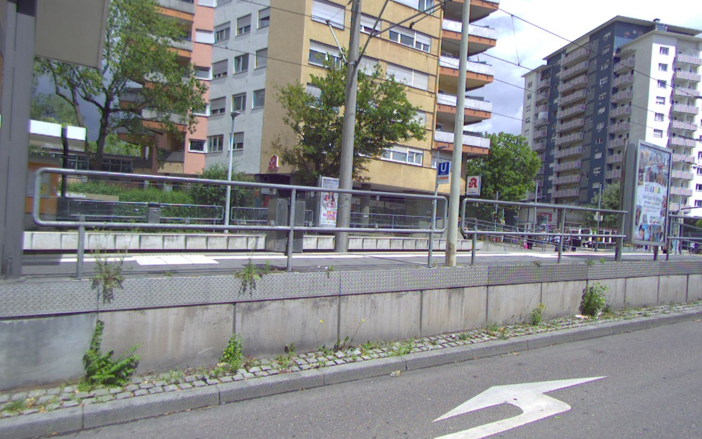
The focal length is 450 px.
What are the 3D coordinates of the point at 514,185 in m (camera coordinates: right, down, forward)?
(14.91, -2.92, 41.16)

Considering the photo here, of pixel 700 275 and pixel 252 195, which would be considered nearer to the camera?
pixel 700 275

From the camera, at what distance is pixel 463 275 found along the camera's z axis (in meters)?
6.07

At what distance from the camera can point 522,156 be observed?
4313 centimetres

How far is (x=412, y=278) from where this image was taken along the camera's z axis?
18.3ft

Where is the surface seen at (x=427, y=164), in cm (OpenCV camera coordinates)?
(589, -407, 3468)

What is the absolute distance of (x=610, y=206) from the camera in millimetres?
8022

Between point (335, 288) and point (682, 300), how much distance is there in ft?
26.1

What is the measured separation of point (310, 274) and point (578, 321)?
444 cm

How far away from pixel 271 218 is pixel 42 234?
9.10m

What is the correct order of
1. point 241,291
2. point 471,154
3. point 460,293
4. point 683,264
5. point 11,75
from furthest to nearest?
1. point 471,154
2. point 683,264
3. point 460,293
4. point 241,291
5. point 11,75

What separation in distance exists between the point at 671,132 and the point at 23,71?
324 ft

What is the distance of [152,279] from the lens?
3.96m

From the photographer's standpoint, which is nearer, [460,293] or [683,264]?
[460,293]

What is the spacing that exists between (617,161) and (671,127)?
90.4 meters

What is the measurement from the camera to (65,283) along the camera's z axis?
3.60 m

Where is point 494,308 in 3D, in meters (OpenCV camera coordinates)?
(2.04, 1.22, 6.39)

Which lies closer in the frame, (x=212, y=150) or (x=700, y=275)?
(x=700, y=275)

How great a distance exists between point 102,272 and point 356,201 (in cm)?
3322

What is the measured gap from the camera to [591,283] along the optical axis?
755 cm

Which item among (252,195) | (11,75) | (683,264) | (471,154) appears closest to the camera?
(11,75)

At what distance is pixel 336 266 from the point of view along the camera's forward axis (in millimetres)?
5219

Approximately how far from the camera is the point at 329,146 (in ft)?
82.0
